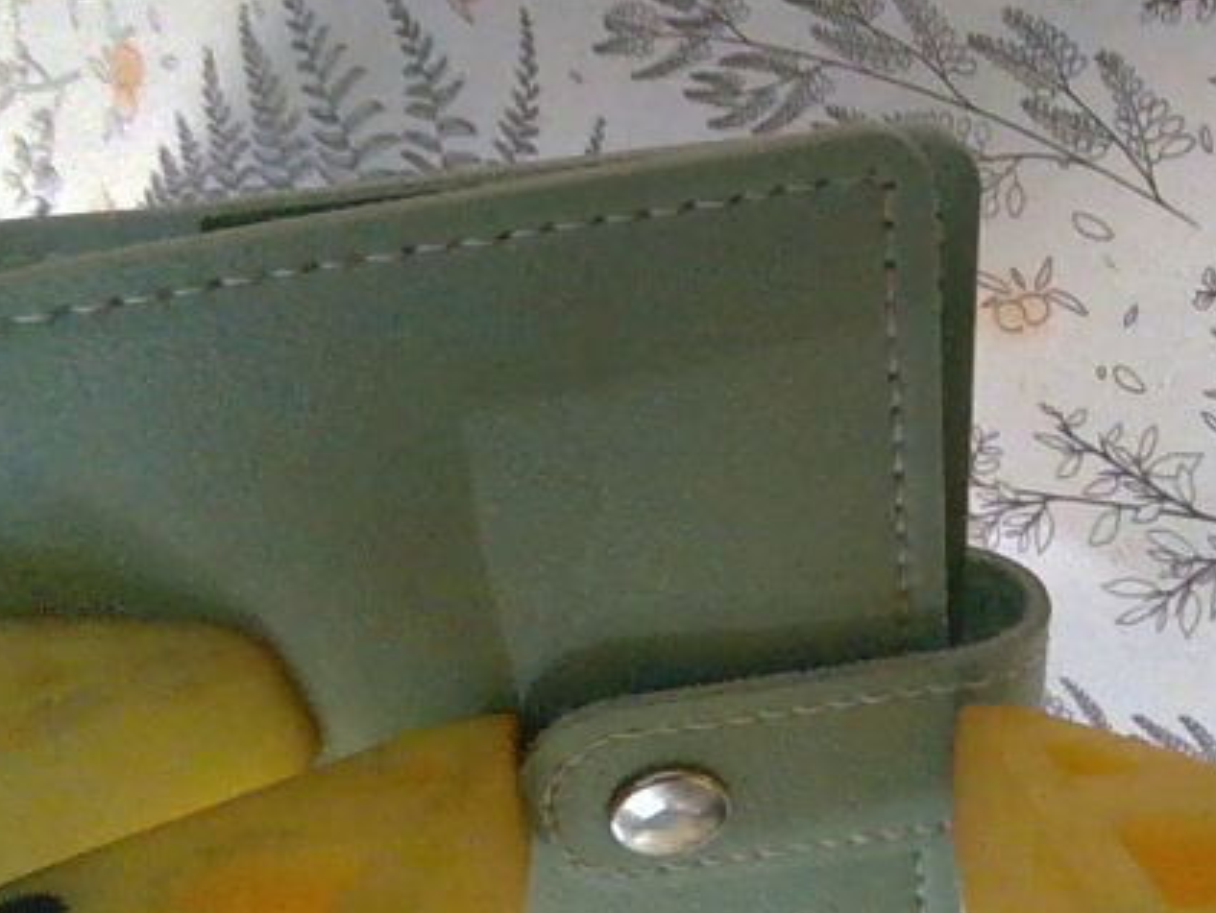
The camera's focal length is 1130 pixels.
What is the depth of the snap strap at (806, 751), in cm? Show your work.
True size ~ 4.1 cm
Opposite edges: (560, 849), (1042, 659)
Size in the image = sqrt((1042 - 560)**2 + (849 - 659)**2) = 518 px
Distance = focal length * true size / size in the image = 1130 * 4.1 / 518 = 8.9 cm
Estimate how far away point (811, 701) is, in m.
0.086
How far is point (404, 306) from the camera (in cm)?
7.4
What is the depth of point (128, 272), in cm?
7.1
